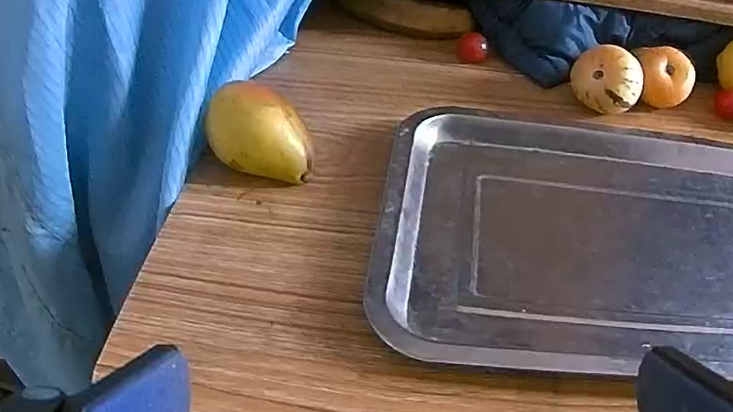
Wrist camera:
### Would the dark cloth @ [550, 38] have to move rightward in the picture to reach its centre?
No.

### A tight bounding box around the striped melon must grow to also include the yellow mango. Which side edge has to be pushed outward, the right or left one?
Left.

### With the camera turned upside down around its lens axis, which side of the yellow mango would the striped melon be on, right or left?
Left.

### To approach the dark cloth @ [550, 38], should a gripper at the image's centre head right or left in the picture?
Right.

